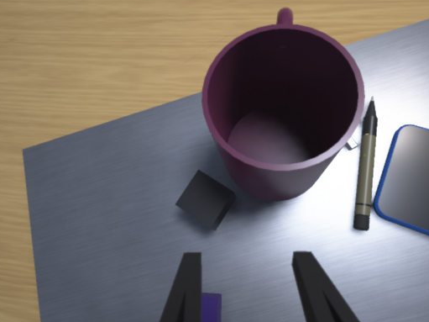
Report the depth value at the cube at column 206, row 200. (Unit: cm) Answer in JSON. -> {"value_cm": 26.0}
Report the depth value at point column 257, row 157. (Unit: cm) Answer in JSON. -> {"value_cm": 29.0}
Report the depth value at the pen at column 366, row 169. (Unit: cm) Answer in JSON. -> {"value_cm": 27.1}
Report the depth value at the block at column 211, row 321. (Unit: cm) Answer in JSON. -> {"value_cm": 24.5}
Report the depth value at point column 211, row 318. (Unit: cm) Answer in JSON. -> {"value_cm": 24.6}
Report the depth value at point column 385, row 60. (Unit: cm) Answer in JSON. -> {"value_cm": 30.0}
